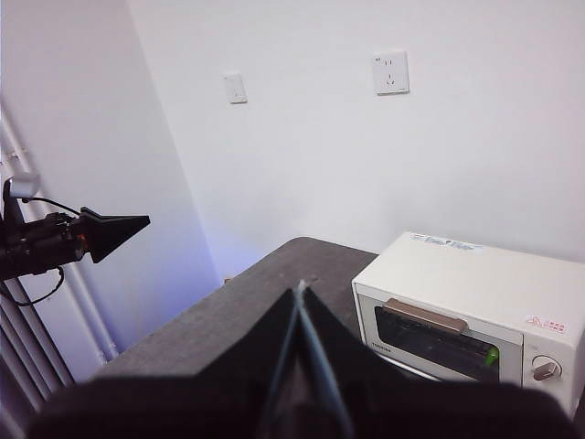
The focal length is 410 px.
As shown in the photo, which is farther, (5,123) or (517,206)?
(5,123)

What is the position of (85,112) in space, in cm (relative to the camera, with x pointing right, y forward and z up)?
(-71.5, 138.3, 35.1)

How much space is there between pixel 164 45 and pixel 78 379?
1241 millimetres

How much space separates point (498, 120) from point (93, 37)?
49.34 inches

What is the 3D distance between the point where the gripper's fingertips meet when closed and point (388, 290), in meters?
0.606

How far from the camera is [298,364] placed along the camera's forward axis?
119 millimetres

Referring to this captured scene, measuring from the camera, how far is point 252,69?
3.822 ft

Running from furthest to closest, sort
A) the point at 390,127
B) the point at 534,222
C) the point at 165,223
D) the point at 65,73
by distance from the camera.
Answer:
the point at 165,223, the point at 65,73, the point at 390,127, the point at 534,222

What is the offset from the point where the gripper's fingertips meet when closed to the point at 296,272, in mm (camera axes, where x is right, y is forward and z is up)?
(-9, 1030, -127)

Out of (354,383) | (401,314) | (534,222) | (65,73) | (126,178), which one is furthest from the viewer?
(126,178)

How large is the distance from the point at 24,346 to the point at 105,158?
690 mm

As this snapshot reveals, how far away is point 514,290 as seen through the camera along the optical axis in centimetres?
65.2

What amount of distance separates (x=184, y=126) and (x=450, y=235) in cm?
101.0

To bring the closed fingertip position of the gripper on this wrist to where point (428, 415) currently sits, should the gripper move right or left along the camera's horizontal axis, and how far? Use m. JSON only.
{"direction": "right", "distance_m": 0.017}

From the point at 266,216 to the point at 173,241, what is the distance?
0.493 meters

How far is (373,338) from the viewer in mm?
796

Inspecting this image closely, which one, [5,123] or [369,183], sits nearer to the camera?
[369,183]

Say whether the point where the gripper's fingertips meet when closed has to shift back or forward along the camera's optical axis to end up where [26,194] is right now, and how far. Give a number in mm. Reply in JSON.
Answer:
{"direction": "forward", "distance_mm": 388}

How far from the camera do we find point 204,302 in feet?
3.670

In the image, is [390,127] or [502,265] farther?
[390,127]

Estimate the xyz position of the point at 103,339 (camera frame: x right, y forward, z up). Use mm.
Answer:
(-738, 1559, -458)

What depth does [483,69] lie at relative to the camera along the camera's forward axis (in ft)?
2.586

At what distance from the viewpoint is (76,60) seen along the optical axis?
4.368 feet

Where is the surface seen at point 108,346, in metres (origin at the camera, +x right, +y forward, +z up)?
(-0.727, 1.573, -0.486)

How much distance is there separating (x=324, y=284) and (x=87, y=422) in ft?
3.433

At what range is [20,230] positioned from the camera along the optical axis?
1.676ft

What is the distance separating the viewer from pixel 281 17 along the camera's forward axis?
3.365 feet
